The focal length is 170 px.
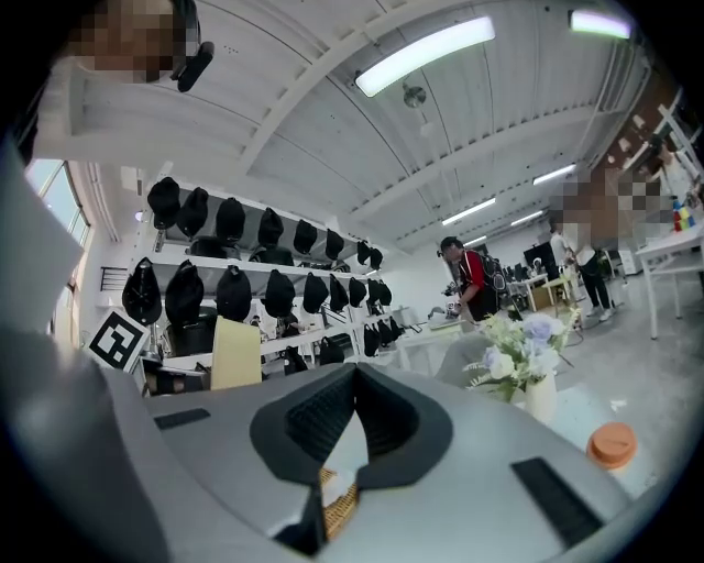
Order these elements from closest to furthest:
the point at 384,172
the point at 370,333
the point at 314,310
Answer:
1. the point at 314,310
2. the point at 370,333
3. the point at 384,172

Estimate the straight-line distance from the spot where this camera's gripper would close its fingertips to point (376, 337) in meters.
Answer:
1.304

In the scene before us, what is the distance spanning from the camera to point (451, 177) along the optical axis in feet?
7.602

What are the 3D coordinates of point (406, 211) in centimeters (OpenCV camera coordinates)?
(102.1, -142.8, 315.2)

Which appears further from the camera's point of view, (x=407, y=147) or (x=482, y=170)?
(x=482, y=170)

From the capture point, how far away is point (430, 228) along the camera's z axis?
153.44 inches

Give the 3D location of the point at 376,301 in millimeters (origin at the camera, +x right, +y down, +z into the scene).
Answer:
(203, 197, 1618)

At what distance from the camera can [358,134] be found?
1.462m

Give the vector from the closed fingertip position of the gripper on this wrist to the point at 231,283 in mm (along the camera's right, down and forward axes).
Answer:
(-529, -48, 511)

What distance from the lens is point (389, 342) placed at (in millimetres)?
1456

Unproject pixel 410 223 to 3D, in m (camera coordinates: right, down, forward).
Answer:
(1.278, -1.360, 3.663)

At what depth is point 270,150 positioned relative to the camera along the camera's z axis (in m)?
1.361

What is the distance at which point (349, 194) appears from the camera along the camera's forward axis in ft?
7.833

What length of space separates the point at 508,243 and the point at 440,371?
222.95 inches

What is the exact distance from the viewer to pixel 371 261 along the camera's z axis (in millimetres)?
1816

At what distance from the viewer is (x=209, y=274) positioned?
0.658 m

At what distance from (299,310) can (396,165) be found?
3.834 meters

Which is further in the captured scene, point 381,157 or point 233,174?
point 381,157

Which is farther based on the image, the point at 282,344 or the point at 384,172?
the point at 384,172

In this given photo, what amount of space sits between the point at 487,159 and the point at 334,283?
10.323ft

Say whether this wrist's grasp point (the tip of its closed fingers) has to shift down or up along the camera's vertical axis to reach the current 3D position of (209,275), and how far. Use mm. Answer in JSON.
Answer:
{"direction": "up", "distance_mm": 85}

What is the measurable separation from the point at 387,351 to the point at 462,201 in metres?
3.523

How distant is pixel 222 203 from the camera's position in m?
0.651

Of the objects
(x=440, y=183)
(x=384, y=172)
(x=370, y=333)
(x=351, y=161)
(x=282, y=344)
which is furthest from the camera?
(x=440, y=183)

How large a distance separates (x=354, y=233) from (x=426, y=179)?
4.801ft

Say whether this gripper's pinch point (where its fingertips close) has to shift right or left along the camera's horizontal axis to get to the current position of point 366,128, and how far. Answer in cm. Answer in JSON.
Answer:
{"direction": "right", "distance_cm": 12.1}

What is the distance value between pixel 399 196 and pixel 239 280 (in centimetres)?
253.0
